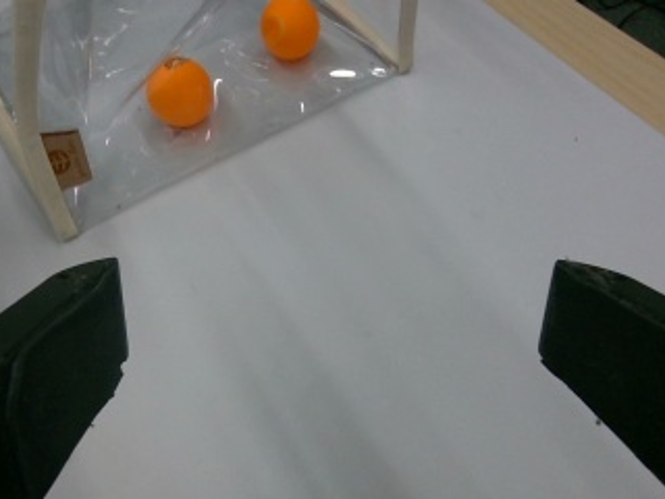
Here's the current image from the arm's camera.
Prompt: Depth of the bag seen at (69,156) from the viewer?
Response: 21.6 cm

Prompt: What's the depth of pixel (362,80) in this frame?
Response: 31.2 cm

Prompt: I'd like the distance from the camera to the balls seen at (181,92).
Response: 25.2 cm

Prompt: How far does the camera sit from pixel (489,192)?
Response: 27.0 cm

